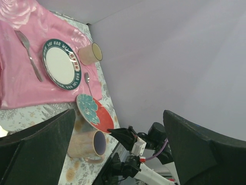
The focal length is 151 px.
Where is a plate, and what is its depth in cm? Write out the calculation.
Pixel: (92, 111)
Opposite edges: (77, 95), (109, 128)
Span in pixels = √((109 - 77)² + (128 - 95)²) = 46 px
Actual span ≈ 19.8 cm
Distance from the camera = focal length × actual span / span in pixels = 151 × 19.8 / 46 = 65.0 cm
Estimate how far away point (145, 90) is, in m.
0.899
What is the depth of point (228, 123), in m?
0.791
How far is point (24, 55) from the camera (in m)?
0.445
